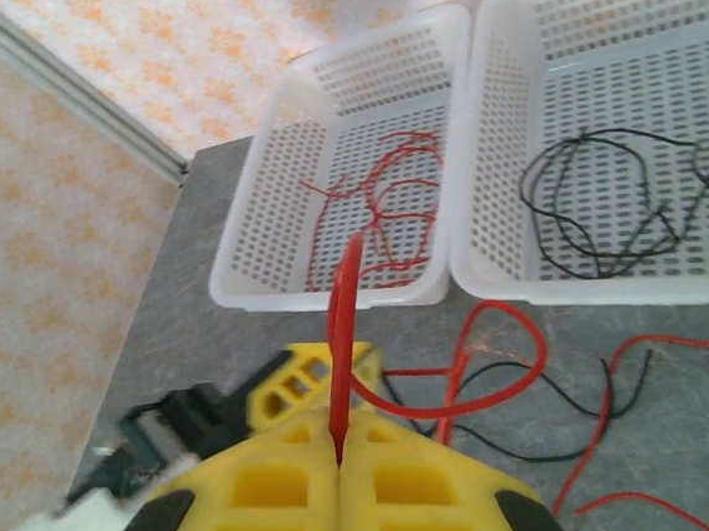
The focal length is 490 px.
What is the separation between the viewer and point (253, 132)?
79.7cm

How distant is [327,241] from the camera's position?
0.596m

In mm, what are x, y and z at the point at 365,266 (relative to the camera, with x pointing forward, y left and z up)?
(550, -12, 0)

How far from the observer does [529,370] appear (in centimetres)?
42.1

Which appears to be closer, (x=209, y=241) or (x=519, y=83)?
(x=519, y=83)

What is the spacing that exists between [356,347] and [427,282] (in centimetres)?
17.4

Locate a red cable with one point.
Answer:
[340,319]

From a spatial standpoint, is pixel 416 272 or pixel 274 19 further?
pixel 274 19

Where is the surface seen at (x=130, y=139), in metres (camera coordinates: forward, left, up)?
(0.824, 0.385, 0.217)

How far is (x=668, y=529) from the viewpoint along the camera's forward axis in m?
0.334

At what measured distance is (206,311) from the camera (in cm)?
66.4

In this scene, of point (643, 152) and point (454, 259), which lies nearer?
point (454, 259)

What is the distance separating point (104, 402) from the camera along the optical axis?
69.1 cm

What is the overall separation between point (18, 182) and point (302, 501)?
31.28 inches

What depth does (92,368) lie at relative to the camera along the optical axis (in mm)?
764

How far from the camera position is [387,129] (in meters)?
0.631

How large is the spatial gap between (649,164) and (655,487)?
267mm

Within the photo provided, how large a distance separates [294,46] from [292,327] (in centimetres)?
35.8
